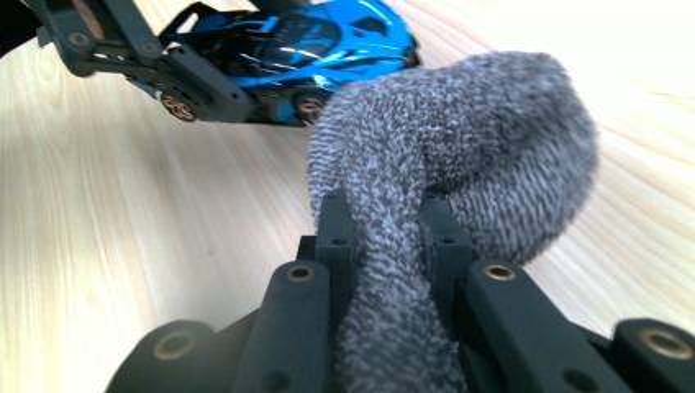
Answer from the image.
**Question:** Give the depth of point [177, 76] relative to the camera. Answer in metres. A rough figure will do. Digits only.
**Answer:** 0.15

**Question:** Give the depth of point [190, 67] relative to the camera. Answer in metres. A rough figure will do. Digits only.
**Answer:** 0.15

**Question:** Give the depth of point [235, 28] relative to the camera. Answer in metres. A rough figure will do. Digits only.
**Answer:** 0.17

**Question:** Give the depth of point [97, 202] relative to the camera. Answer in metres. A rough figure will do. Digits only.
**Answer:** 0.26

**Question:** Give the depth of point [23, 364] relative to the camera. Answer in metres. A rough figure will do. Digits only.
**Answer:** 0.21

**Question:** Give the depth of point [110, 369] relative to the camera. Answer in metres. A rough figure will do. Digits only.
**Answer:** 0.19

